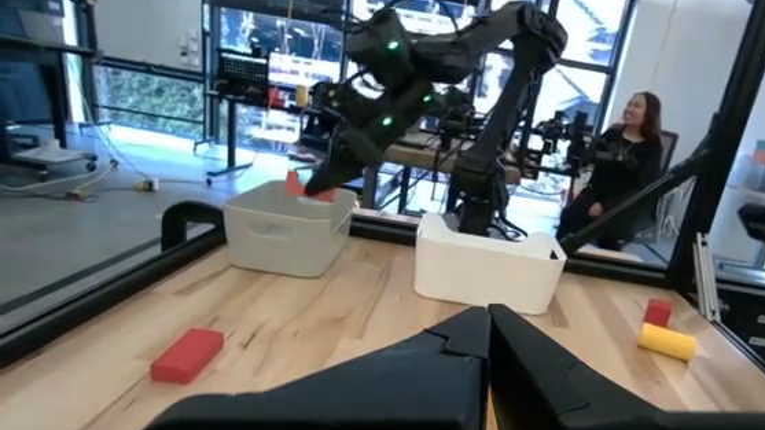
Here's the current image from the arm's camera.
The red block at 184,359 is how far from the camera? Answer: approximately 14.7in
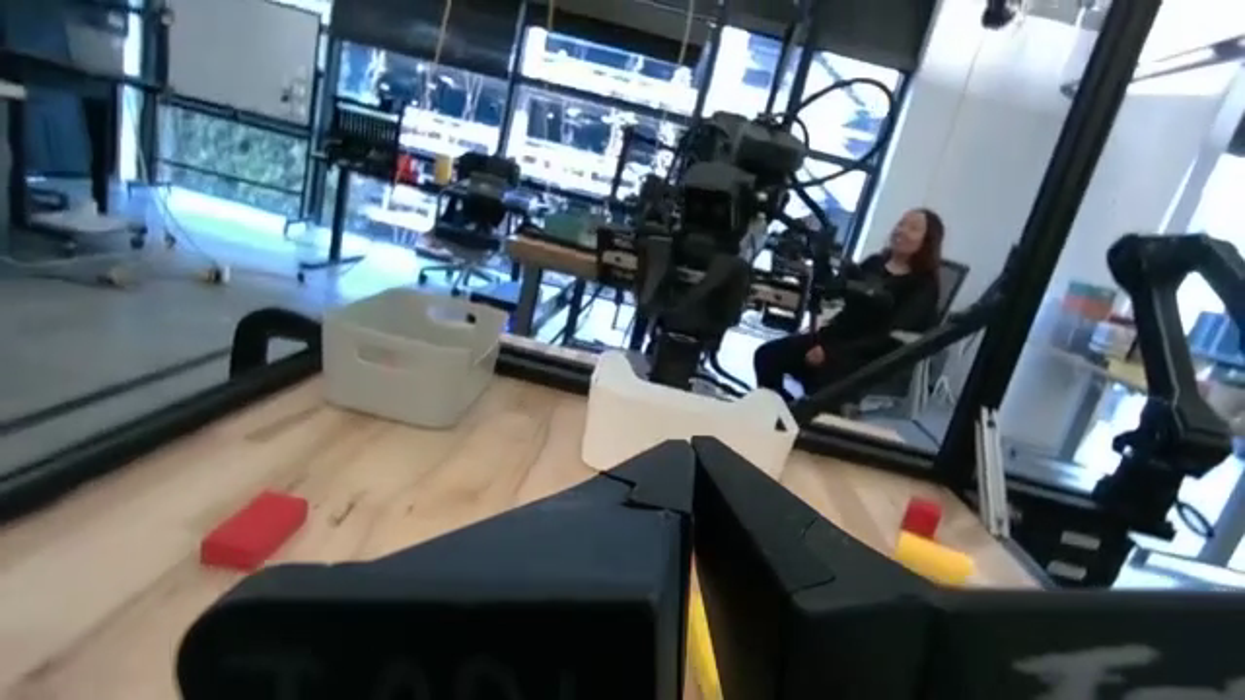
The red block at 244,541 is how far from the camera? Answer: approximately 14.4in
